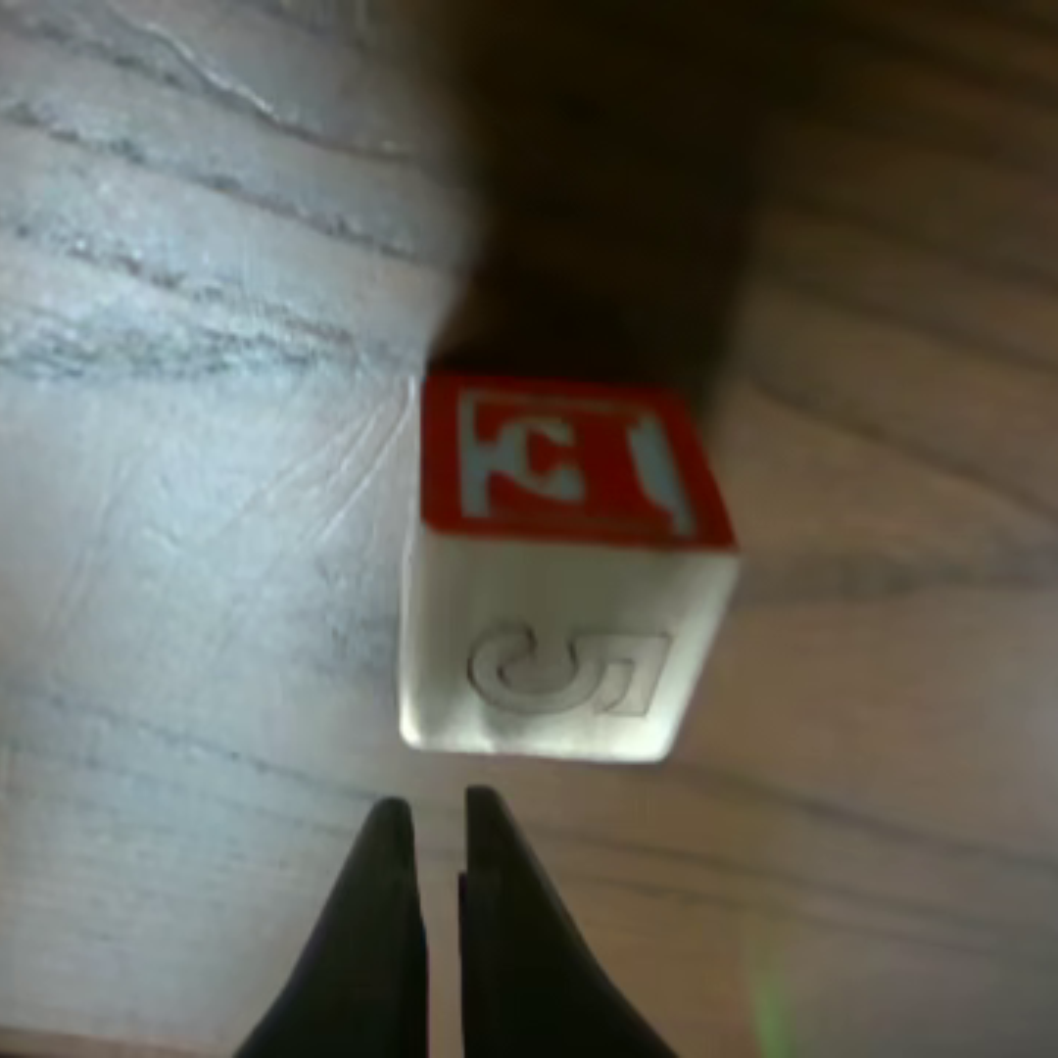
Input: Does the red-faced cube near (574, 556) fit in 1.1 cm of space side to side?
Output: no
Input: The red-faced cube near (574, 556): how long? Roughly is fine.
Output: That's around 4 cm.
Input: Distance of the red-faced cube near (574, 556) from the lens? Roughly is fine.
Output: Close to 8 cm.
